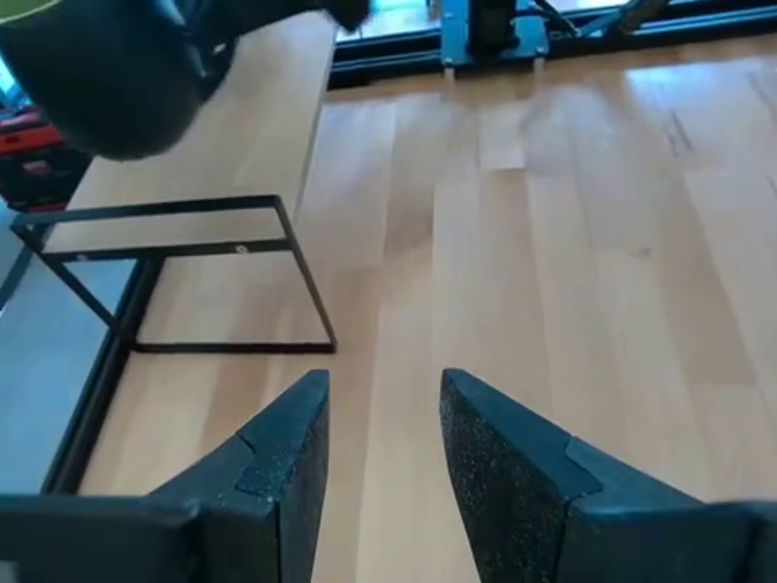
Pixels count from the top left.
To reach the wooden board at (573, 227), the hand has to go right.
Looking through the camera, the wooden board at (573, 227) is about 49.4cm away.
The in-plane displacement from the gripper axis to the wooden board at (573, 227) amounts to 21.5cm right and 5.1cm down.
